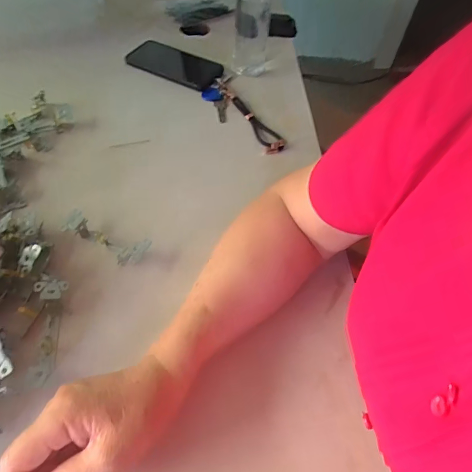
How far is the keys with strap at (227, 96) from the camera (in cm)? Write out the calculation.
Opposite edges: (214, 80), (275, 153)
Actual size: about 15.0 cm
Apparent size = sqrt((275 - 214)^2 + (153 - 80)^2) = 95 px
Focal length: about 380 px
Depth = focal length * actual size / apparent size = 380 * 15.0 / 95 = 60.0 cm
